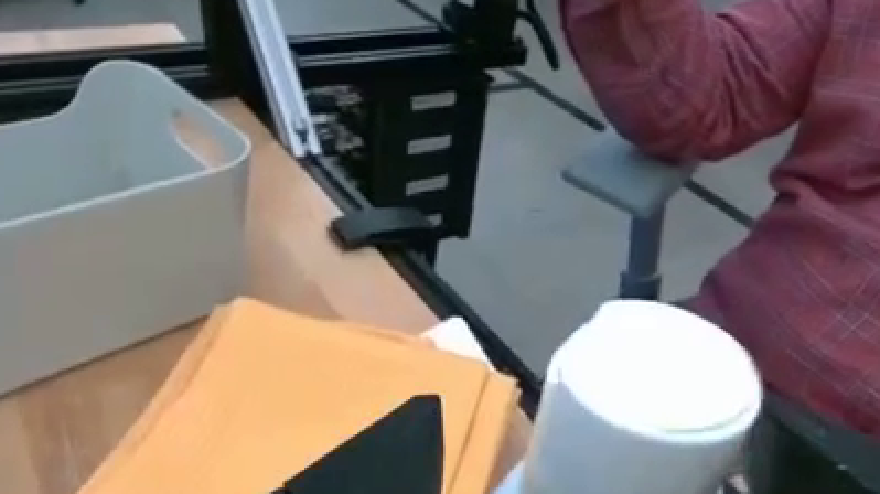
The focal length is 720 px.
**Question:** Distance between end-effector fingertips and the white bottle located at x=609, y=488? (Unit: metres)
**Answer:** about 0.027 metres

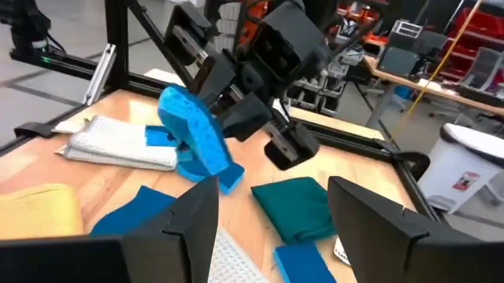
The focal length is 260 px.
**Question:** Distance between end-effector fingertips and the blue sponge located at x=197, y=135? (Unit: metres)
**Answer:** about 0.068 metres

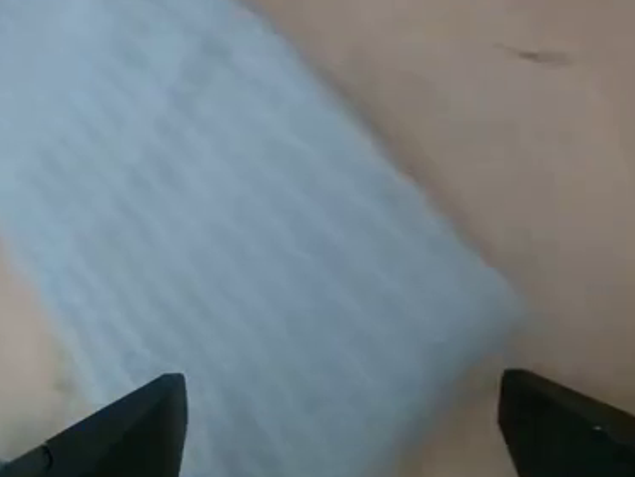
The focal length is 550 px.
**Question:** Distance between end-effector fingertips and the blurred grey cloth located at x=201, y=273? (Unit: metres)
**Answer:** about 0.052 metres

